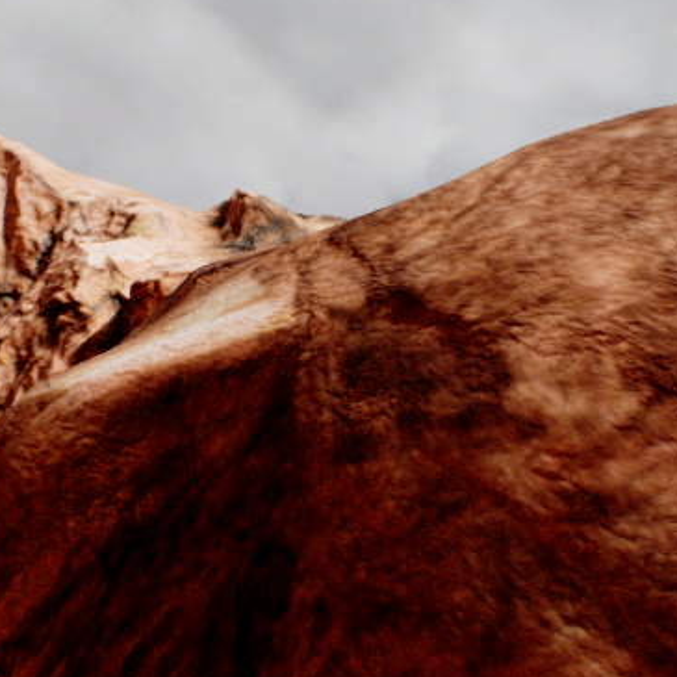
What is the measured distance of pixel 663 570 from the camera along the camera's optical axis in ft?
6.53

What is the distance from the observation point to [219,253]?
35.7 m

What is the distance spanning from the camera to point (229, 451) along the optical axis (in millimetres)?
3038

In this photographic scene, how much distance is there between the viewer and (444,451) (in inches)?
93.9

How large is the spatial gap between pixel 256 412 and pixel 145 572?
3.54 ft

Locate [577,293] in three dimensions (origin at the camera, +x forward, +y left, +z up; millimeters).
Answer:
(2602, -978, 186)

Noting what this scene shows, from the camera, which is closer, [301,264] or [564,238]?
[564,238]

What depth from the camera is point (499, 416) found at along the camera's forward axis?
7.64 feet

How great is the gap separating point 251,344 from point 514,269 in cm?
136

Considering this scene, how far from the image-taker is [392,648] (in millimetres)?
2248

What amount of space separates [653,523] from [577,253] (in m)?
1.28

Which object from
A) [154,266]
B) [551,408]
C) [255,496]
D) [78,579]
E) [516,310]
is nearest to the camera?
[551,408]

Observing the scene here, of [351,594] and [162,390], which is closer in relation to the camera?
[351,594]

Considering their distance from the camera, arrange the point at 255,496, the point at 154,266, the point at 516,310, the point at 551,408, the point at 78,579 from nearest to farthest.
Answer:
the point at 551,408 < the point at 516,310 < the point at 255,496 < the point at 78,579 < the point at 154,266

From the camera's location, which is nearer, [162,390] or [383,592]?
[383,592]

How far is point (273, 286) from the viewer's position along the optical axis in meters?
3.57

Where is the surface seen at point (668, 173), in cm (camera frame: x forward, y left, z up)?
(350, -180, 91)

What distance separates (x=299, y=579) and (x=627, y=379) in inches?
59.9

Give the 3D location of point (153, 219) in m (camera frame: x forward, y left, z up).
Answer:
(35.22, 11.48, 7.27)

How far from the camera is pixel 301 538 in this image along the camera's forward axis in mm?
2596

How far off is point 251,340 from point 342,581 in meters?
1.32

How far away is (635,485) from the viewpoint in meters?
2.09

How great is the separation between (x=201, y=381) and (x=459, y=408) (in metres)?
1.46
